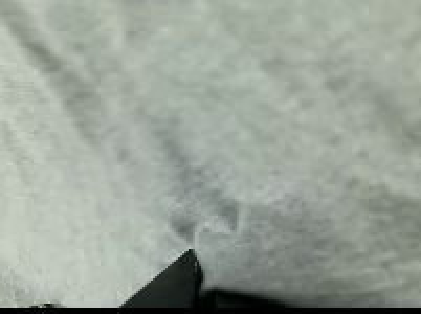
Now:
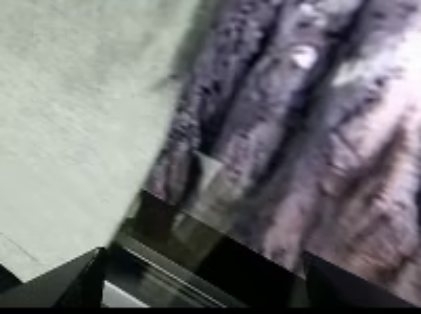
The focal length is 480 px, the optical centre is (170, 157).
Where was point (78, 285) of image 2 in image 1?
on the gripper
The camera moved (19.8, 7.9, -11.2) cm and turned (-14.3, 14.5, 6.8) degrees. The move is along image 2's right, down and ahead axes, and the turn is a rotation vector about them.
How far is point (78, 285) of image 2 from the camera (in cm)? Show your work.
In image 1: it moves with the camera, so can't triangulate
Estimated depth ~ 16.3 cm
